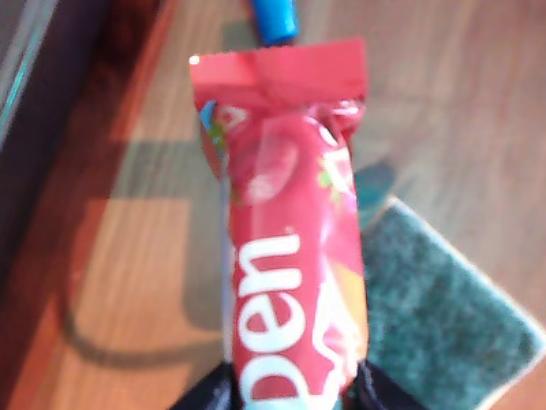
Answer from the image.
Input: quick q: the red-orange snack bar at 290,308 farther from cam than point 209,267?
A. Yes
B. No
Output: B
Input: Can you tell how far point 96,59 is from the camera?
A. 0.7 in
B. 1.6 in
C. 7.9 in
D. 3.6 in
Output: C
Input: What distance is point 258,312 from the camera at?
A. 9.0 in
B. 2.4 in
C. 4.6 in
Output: C
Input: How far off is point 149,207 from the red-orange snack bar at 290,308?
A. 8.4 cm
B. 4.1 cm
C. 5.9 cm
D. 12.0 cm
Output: A
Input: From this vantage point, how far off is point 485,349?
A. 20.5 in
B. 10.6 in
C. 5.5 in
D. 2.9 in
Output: C
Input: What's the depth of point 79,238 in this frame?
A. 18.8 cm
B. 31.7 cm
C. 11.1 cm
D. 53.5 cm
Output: A
